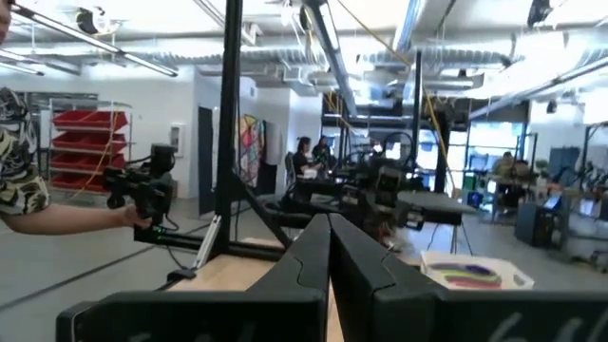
- Taking depth into account, what's the distance between the spot at (284,61) and the spot at (489,199)?
- ~4.24 m.
- From where this photo was taken, how far away is the spot at (489,199)?
- ~5.41 m.
- What is the distance between the camera and the spot at (525,59)?
- ~4.10 m.
- Quick one: depth of the spot at (102,107)?
- ~4.69 m.
- Tell me if the spot at (152,66) is nearer to the camera than 3.4 m.
- No.
- closest to cam between the spot at (480,131) and the spot at (284,61)?
- The spot at (284,61).
